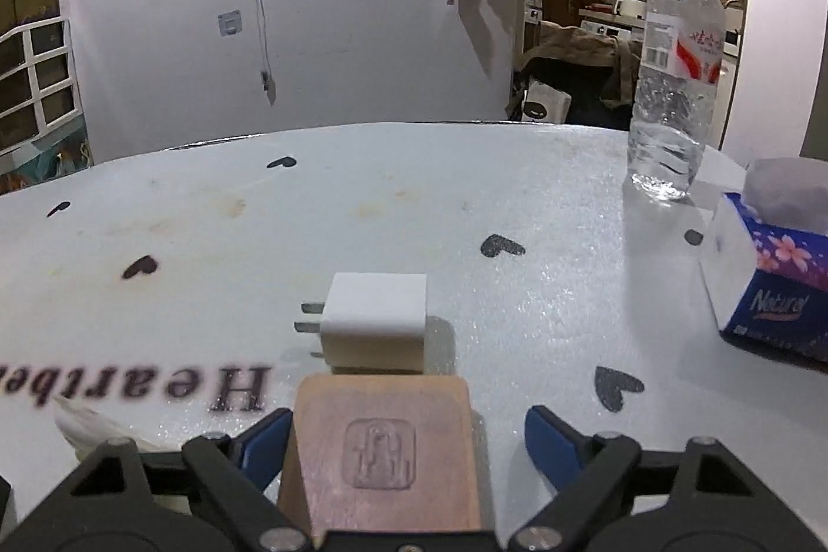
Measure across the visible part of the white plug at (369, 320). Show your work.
Real span ≈ 4.0 cm
Endpoints: (320, 319), (425, 323)
Apparent span = sqrt((425 - 320)^2 + (323 - 319)^2) = 105 px
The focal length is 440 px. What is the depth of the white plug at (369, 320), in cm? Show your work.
Distance = focal length * real span / apparent span = 440 * 4.0 / 105 = 16.8 cm
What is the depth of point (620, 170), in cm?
35.3
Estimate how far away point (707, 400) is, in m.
0.160
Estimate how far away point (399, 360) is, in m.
0.167
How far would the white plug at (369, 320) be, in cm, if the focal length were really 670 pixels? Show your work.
Distance = focal length * real span / apparent span = 670 * 4.0 / 105 = 25.5 cm
